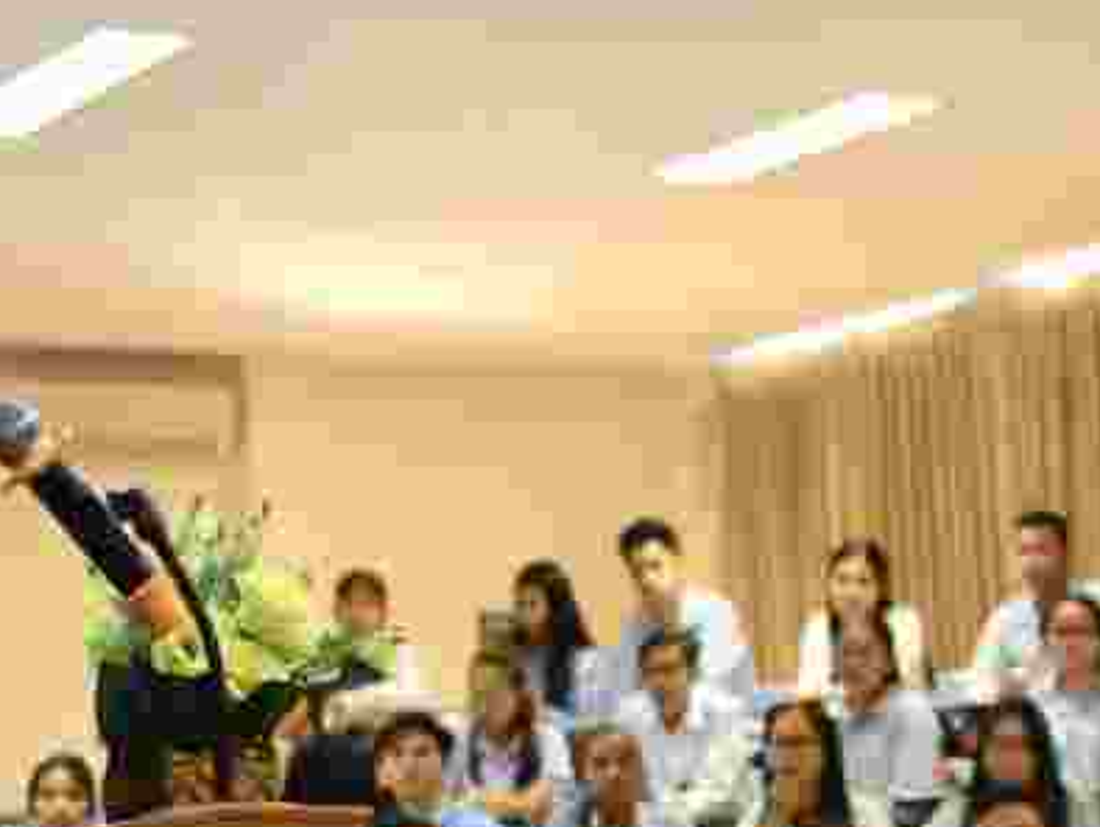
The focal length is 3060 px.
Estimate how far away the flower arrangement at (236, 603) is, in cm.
189.4
